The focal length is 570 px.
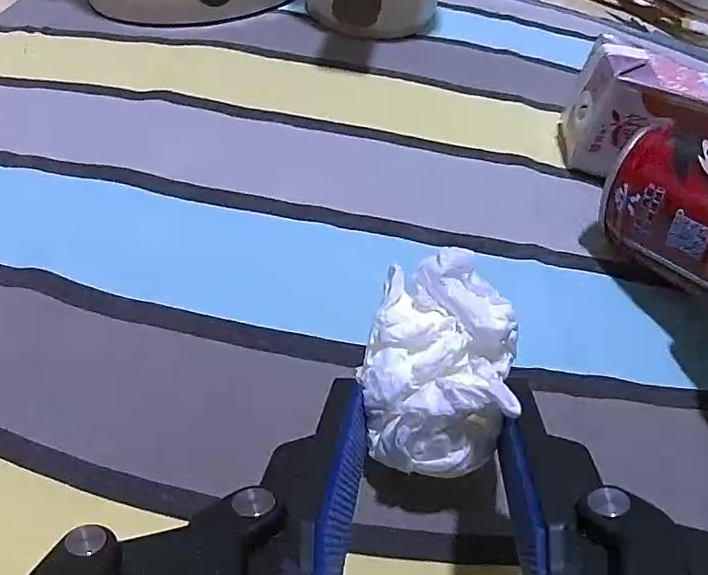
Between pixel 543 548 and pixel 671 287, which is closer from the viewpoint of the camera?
pixel 543 548

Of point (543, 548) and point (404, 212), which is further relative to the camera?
point (404, 212)

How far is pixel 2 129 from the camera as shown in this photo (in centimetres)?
19.7

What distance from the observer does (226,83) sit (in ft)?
0.758

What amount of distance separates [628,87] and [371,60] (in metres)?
0.125

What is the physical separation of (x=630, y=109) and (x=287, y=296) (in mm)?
145

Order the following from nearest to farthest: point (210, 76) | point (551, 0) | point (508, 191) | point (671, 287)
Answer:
1. point (671, 287)
2. point (508, 191)
3. point (210, 76)
4. point (551, 0)

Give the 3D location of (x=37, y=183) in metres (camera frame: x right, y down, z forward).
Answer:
(-0.116, -0.035, 0.180)

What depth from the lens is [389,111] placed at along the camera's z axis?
231mm

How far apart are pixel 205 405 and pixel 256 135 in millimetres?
112

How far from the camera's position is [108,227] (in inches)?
6.78

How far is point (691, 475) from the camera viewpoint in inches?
5.38

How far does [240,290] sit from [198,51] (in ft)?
0.477

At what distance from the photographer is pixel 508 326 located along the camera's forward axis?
0.370 ft

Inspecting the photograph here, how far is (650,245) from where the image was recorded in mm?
166

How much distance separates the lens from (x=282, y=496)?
85mm

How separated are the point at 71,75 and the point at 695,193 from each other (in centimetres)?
25.7

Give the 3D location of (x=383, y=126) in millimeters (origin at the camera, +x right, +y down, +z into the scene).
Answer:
(11, -65, 223)

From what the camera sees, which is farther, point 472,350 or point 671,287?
point 671,287

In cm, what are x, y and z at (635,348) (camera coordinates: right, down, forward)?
(8.9, 2.1, 16.5)

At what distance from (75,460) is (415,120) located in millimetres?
181

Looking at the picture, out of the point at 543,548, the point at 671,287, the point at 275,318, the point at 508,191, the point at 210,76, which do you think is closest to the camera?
the point at 543,548

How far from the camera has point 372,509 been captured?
12.7 centimetres
